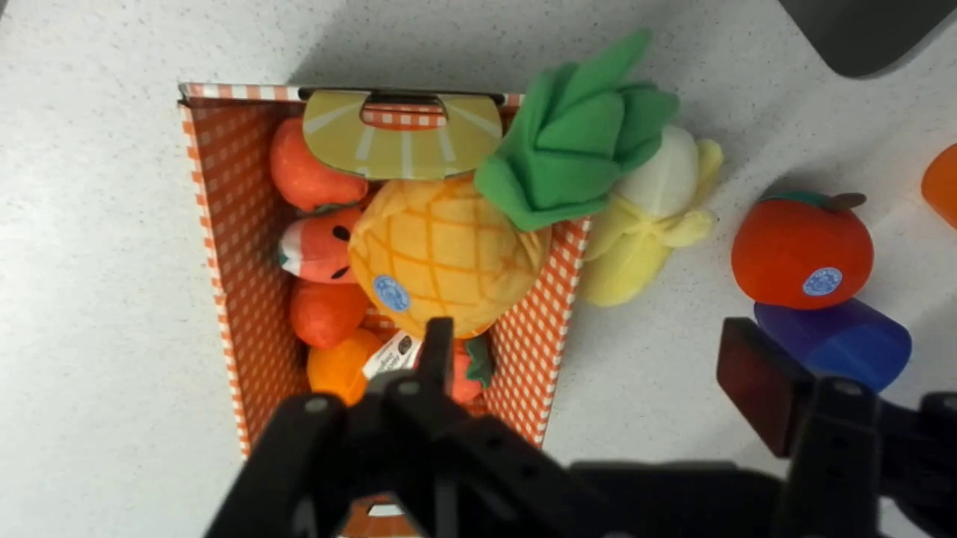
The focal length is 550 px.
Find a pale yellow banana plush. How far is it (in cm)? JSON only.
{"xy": [653, 221], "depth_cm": 31.8}
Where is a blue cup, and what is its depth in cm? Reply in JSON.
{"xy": [842, 338], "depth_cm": 34.2}
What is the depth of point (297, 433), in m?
0.102
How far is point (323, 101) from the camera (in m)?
0.218
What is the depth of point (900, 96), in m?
0.353
